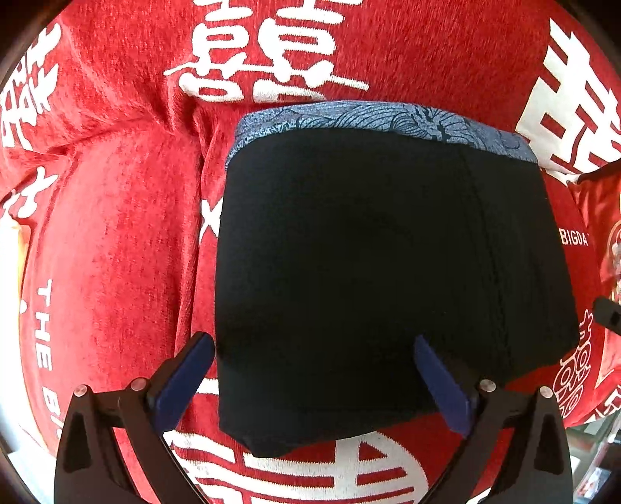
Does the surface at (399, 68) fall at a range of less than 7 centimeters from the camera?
Nope
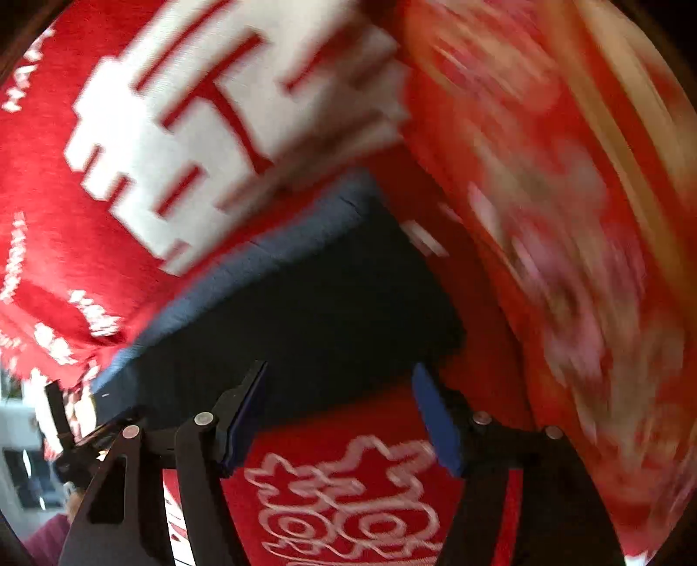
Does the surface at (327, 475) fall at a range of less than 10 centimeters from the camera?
Nope
